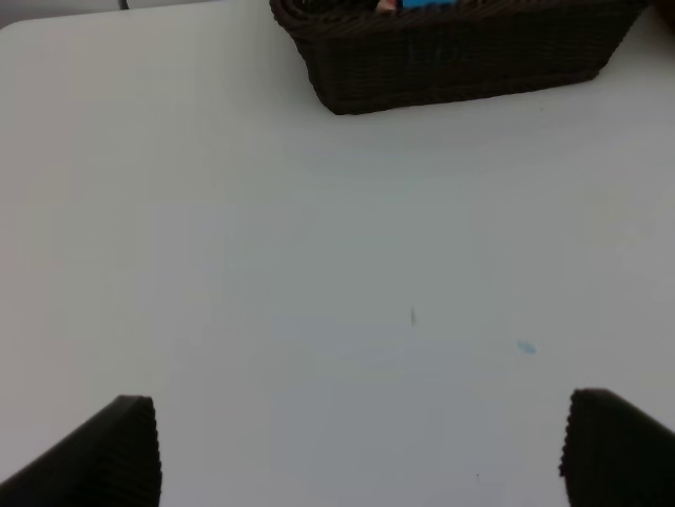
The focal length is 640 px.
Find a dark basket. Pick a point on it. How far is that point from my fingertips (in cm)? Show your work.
Where the fingertips would meet: pixel (360, 412), depth ≈ 12.4 cm
Dark basket: pixel (455, 57), depth ≈ 45.5 cm
Forward = object depth − fingertip depth = 45.5 − 12.4 = 33.1 cm
Right of the fingertips ≈ 7.6 cm
Down from the fingertips ≈ -17.1 cm
Straight-line distance = √(forward² + right² + down²) = √(33.1² + 7.6² + (-17.1)²) = 38.0 cm
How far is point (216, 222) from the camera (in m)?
0.441
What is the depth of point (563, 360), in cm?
36.0
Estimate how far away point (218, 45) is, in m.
0.567
